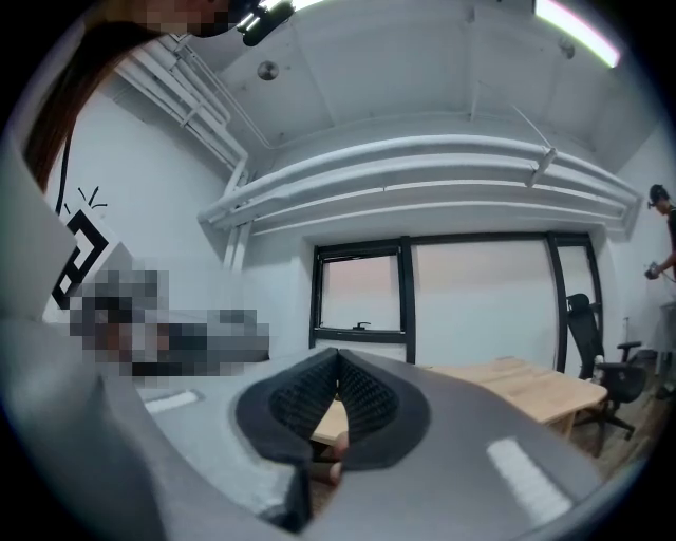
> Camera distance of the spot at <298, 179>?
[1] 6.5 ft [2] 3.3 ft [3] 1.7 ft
2
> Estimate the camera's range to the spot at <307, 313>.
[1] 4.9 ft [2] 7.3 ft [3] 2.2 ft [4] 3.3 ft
1
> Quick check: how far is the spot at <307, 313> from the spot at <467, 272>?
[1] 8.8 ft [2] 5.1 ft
2
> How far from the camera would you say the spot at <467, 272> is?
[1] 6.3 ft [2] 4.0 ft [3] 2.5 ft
2
